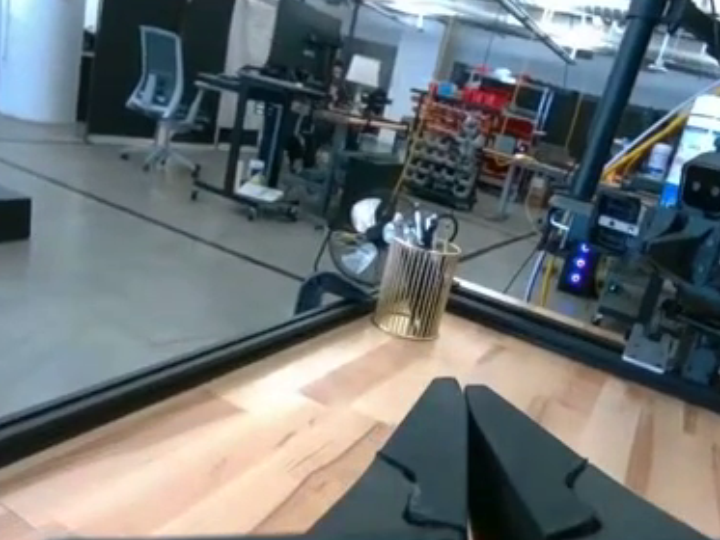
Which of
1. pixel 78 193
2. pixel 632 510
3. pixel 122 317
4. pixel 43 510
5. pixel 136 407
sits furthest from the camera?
pixel 78 193

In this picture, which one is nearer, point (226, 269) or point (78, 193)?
point (226, 269)

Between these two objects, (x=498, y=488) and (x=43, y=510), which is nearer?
(x=498, y=488)

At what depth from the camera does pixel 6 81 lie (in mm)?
4530

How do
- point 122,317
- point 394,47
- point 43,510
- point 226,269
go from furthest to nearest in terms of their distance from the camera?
point 394,47 > point 226,269 > point 122,317 > point 43,510

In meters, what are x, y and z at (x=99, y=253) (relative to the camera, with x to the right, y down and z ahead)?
(-1.112, -0.067, 2.790)

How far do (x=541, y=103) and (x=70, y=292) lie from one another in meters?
2.90

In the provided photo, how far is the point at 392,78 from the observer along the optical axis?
4400mm

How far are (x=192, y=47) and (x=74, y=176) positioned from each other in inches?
59.81

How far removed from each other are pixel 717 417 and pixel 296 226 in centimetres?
321.2

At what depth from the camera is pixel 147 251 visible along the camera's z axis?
2.91 m

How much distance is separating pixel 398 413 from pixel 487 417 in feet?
1.20

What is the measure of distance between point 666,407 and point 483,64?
4087 mm

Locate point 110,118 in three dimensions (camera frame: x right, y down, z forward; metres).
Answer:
(-1.719, -1.049, 4.554)

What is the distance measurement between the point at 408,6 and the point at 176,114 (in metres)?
1.73

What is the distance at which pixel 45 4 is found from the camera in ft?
14.72

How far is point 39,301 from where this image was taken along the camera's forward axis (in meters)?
2.29

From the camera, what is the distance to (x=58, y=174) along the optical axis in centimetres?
366.2

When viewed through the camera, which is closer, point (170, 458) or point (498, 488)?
point (498, 488)

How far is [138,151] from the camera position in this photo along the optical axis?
452.4 centimetres

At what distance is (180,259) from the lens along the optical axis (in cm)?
288.6

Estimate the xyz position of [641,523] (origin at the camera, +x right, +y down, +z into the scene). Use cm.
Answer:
(2.8, 2.5, 5.8)

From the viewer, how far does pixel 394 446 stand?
78mm
